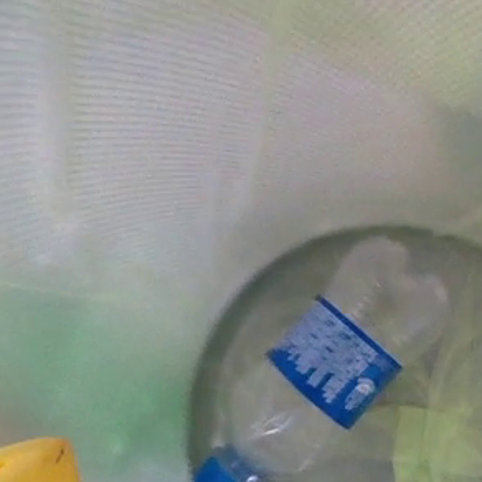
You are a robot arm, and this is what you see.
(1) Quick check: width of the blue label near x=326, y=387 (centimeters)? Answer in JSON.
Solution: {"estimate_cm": 5.2}
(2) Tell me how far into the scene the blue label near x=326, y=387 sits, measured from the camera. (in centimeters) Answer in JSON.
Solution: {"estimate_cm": 30.6}
